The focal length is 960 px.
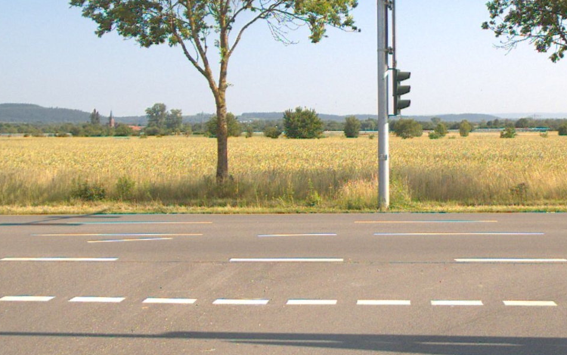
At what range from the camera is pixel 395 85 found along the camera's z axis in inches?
977

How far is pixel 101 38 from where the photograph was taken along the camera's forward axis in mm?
35286

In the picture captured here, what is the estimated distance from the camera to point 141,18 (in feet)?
120

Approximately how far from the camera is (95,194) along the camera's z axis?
110 feet

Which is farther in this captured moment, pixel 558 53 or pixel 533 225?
pixel 558 53

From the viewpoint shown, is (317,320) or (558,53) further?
(558,53)

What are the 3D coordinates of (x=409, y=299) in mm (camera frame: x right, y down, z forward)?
(1222, 1130, 9329)

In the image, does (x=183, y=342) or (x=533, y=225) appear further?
(x=533, y=225)

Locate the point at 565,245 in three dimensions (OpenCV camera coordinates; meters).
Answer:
(4.30, 0.99, 14.43)

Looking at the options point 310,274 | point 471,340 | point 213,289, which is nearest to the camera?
point 471,340

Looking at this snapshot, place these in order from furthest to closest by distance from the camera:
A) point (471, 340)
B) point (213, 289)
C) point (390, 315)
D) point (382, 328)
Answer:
1. point (213, 289)
2. point (390, 315)
3. point (382, 328)
4. point (471, 340)

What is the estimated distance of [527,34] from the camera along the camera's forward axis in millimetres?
37469

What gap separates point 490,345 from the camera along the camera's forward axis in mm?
7169

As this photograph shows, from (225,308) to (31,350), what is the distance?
7.05ft

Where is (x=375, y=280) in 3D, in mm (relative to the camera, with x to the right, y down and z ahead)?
(1031, 1094, 10771)

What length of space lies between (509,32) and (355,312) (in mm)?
25082

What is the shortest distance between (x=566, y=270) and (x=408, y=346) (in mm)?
4839

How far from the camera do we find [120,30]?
117 ft

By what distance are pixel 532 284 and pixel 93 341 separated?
16.2 feet

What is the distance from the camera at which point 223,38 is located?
33.4 metres

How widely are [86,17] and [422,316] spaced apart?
2630 cm

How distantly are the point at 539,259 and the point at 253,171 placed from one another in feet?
90.7

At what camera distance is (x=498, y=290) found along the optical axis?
385 inches
